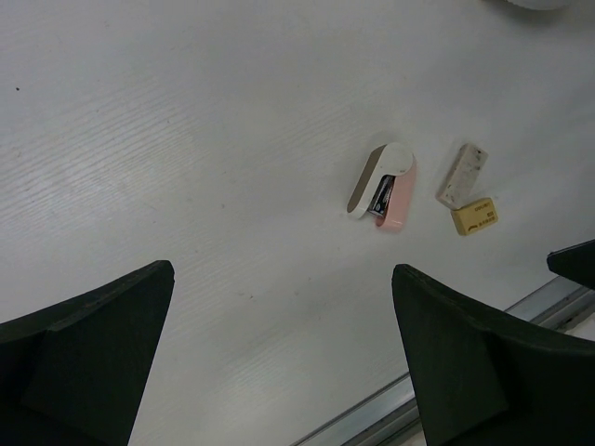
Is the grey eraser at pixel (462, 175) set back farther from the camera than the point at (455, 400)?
Yes

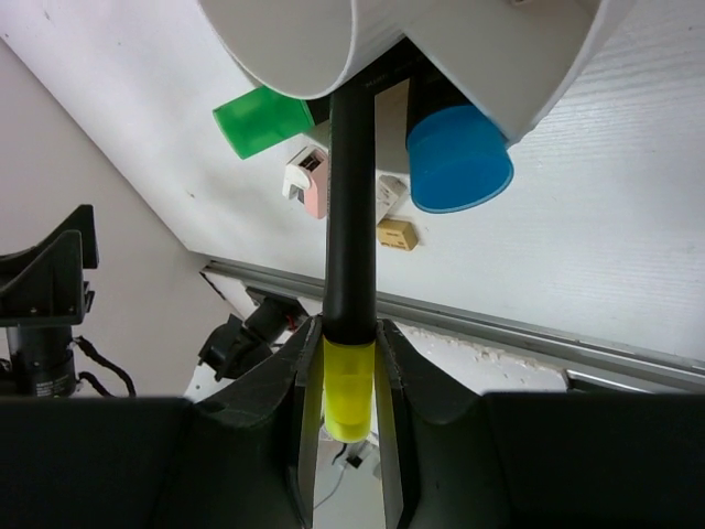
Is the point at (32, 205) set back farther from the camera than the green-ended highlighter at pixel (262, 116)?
Yes

